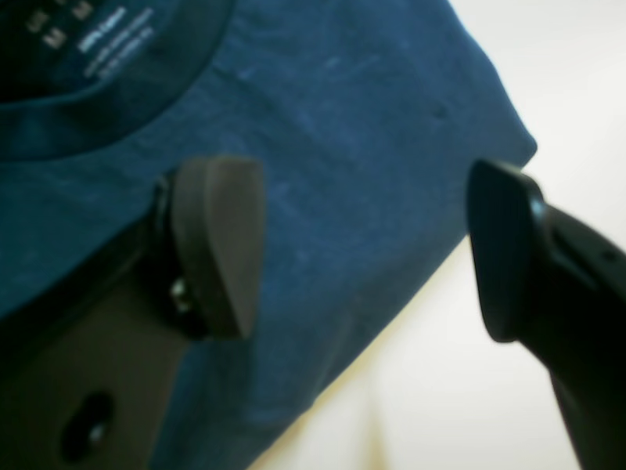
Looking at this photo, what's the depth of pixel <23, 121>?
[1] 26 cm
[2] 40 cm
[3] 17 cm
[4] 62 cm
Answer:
3
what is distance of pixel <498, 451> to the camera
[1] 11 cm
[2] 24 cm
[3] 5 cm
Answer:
2
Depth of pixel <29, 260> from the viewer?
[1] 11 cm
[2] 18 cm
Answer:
2
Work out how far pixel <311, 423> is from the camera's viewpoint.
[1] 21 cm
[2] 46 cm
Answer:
1
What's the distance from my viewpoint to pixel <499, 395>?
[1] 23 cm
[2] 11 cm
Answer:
1
